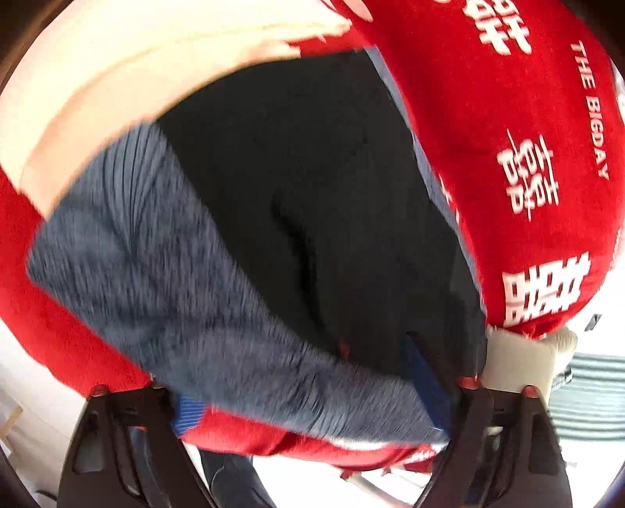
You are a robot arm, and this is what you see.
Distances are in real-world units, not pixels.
The Euclidean distance from point column 495, row 258 to point column 497, row 289 measures 13 cm.
The Euclidean distance from point column 497, row 384 to point column 341, row 209 measures 74 cm.
The Euclidean distance from point column 395, row 199 to point column 517, row 220 measures 34 cm.
The depth of point column 497, row 289 is 48 cm.
The range from the camera to point column 385, row 168 is 18 cm.
The depth of point column 497, row 384 is 50 cm.
The distance from the camera to point column 495, row 258 minus the distance to point column 517, row 220 comes out to 9 cm.
